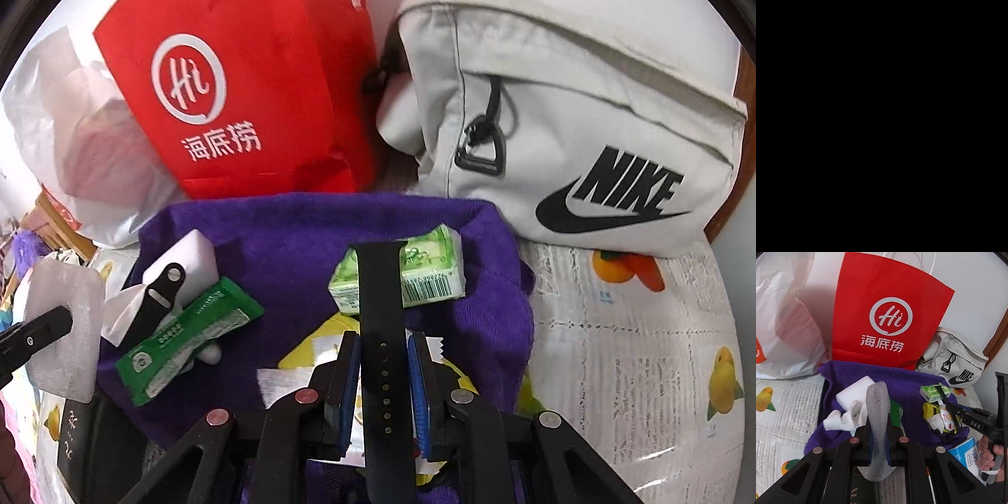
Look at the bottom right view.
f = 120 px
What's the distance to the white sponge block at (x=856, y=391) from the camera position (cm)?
about 21.3 centimetres

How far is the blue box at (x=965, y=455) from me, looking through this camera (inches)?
about 6.3 inches

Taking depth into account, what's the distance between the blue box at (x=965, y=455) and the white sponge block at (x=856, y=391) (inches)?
about 10.3 inches

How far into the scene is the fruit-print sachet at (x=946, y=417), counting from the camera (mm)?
about 233 millimetres

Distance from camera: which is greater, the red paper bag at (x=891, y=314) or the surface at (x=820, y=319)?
the surface at (x=820, y=319)

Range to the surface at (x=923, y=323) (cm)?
about 22.7 centimetres

